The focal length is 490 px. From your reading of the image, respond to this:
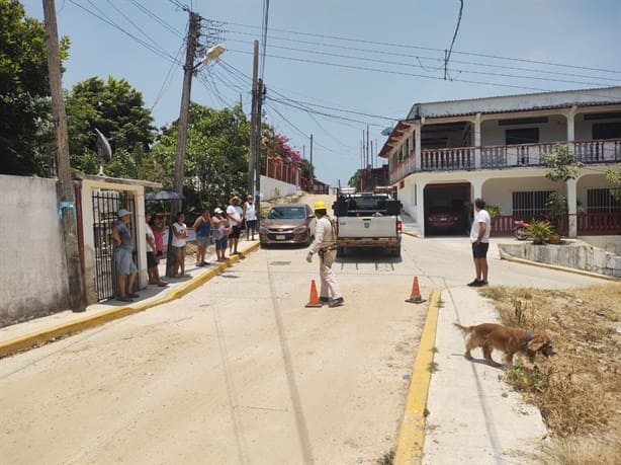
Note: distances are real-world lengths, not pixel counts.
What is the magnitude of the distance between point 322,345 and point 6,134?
37.4 ft

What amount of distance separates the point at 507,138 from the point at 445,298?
16.7 metres

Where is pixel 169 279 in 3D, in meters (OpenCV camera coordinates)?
(-3.13, 1.03, 10.76)

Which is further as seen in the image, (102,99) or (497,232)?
(102,99)

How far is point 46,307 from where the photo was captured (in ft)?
24.0

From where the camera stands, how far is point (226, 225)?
12.9m

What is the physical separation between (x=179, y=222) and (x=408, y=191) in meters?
18.4

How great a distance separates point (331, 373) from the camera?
5.09 metres

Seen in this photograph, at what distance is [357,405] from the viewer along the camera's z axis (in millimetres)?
4285

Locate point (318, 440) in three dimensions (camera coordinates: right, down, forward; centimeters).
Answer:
(6, 156, 366)

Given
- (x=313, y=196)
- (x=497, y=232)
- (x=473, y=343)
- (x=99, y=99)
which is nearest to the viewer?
(x=473, y=343)

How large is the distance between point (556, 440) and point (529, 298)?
5.66m

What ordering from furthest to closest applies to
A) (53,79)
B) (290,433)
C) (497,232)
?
(497,232) > (53,79) > (290,433)

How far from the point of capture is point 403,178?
25.7 metres

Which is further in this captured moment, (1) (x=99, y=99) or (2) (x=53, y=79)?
(1) (x=99, y=99)

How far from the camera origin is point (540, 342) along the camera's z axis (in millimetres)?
4801

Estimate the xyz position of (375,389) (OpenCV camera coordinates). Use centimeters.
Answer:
(63, 151, 466)

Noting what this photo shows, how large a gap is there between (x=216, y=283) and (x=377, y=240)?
186 inches

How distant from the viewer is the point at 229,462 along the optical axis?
3342 mm

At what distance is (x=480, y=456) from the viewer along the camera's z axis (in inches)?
127

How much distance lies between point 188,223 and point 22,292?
1425cm

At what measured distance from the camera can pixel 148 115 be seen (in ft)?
92.8

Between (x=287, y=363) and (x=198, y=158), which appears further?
(x=198, y=158)
